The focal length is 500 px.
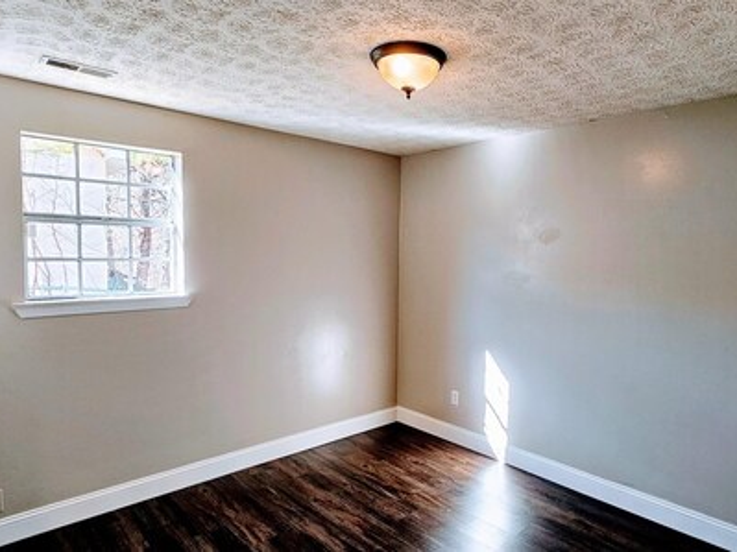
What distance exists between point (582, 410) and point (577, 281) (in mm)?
820

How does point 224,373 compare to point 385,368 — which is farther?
point 385,368

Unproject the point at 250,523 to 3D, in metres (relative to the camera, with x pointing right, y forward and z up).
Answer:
(-0.64, 2.86, -1.37)

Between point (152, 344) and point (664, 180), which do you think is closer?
point (664, 180)

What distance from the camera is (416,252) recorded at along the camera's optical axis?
4.18 m

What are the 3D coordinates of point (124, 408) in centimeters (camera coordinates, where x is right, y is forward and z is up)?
(-138, 306, -77)

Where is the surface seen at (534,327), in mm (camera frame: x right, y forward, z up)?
(1149, 3289, -353)

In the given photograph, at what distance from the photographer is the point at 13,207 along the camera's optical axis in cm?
269

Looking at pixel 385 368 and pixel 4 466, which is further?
pixel 385 368

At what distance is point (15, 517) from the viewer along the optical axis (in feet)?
9.06

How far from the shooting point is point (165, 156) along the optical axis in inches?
126

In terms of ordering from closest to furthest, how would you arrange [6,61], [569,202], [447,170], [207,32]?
[207,32]
[6,61]
[569,202]
[447,170]

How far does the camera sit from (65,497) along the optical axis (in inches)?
114

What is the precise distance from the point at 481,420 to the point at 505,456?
31cm

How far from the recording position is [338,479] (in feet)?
11.0

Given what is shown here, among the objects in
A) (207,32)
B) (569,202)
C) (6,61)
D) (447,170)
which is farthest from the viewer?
(447,170)

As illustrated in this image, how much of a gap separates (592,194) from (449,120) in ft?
3.25

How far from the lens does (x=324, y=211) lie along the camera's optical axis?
3.85 meters

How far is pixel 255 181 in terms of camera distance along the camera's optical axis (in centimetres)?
348

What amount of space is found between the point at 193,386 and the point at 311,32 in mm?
2320

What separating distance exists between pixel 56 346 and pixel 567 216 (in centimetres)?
300

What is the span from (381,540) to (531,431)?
50.8 inches

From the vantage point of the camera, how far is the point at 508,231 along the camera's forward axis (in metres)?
3.43
